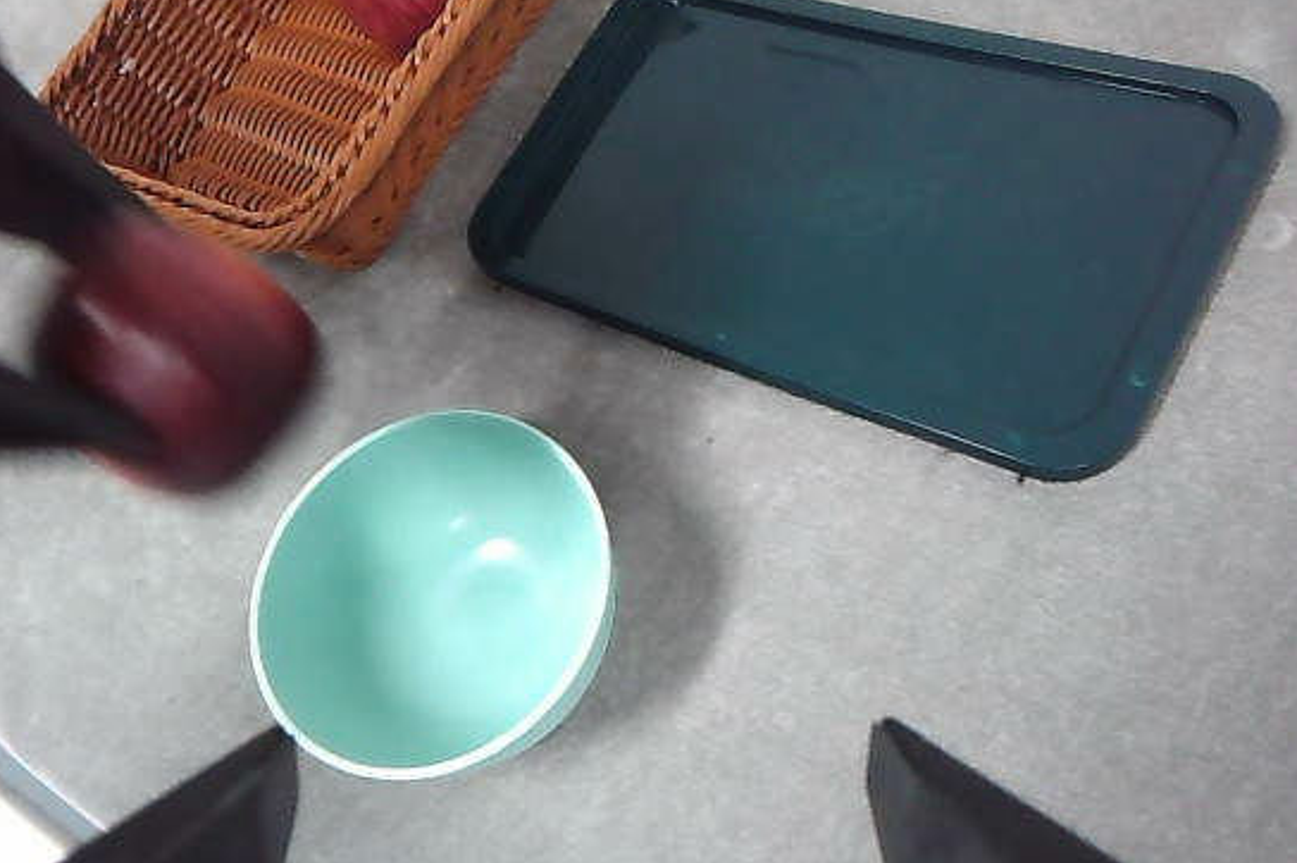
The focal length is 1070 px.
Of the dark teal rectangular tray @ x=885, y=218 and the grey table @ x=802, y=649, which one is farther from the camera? The dark teal rectangular tray, by depth.
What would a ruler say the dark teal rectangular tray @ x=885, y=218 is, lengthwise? I'd say 11 inches.
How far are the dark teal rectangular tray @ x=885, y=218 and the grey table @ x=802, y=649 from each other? They're about 6 inches apart.
